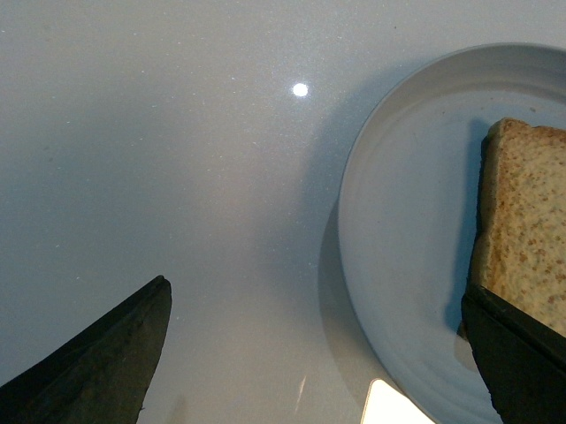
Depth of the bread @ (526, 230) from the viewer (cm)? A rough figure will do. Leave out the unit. 16
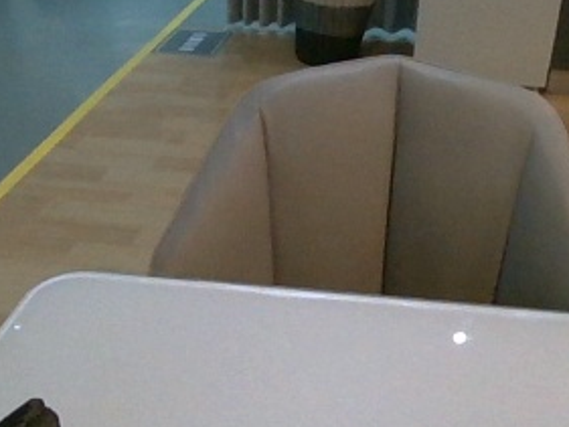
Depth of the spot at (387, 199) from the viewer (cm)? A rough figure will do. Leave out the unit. 87
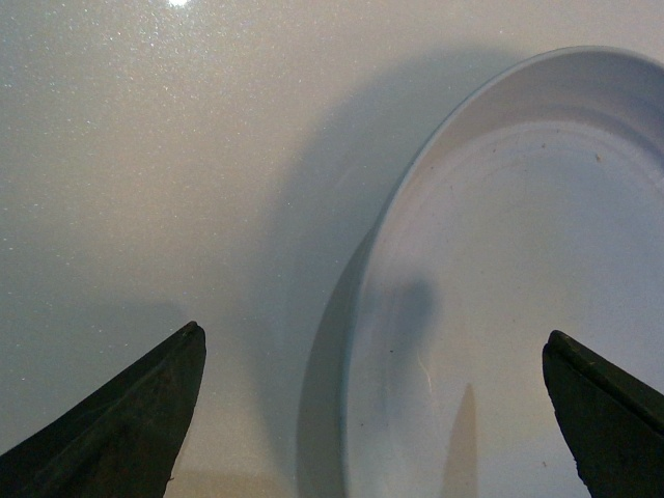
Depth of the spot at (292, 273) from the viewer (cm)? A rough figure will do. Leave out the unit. 12
